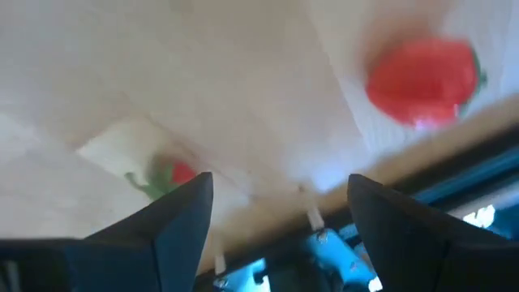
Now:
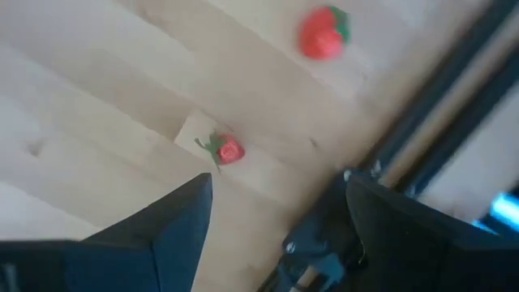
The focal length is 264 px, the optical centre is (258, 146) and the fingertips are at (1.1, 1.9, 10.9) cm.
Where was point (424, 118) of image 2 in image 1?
[430, 188]
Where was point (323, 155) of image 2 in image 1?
[303, 200]
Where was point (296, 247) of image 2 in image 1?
[228, 283]
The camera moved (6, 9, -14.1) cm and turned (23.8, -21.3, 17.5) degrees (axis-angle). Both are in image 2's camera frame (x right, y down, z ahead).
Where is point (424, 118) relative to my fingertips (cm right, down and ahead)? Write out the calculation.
Match in image 1: (430, 188)
Lens distortion: small
Corrected for the turn = (430, 188) rotated by (-23.8, 21.3, -17.5) degrees = (712, 252)
Disparity in x = 712 - 424 = 288 px
Pixels from centre = 712 - 258 = 454 px
Depth = (focal length · move right - pixels from centre · move ahead) / disparity = (264 · 6 - 454 · (-14.1)) / 288 = (1584 - (-6401.4)) / 288 = 7985.4 / 288 = 27.7 cm
Right of the camera ≈ 17.6 cm
Down from the camera ≈ -3.0 cm
From the fingertips = (right, down, depth) - fingertips = (17.6, -3.0, 27.7) - (1.1, 1.9, 10.9) = (16.5, -4.9, 16.8) cm
Is that point where the fingertips would close? no
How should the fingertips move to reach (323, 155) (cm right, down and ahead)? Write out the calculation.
Match in image 1: (303, 200)
Lens distortion: small
Corrected for the turn = (303, 200) rotated by (-23.8, 21.3, -17.5) degrees = (482, 313)
Disparity in x = 482 - 323 = 159 px
Pixels from centre = 482 - 258 = 224 px
Depth = (focal length · move right - pixels from centre · move ahead) / disparity = (264 · 6 - 224 · (-14.1)) / 159 = (1584 - (-3158.4)) / 159 = 4742.4 / 159 = 29.8 cm
Right of the camera = (x - centre x) · depth / focal length = (323 - 258) · 29.8 / 264 = 7.3 cm
Down from the camera = (y - centre y) · depth / focal length = (155 - 146) · 29.8 / 264 = 1.0 cm
From the fingertips = (right, down, depth) - fingertips = (7.3, 1.0, 29.8) - (1.1, 1.9, 10.9) = (6.2, -0.9, 18.9) cm
Is that point where the fingertips would close? no
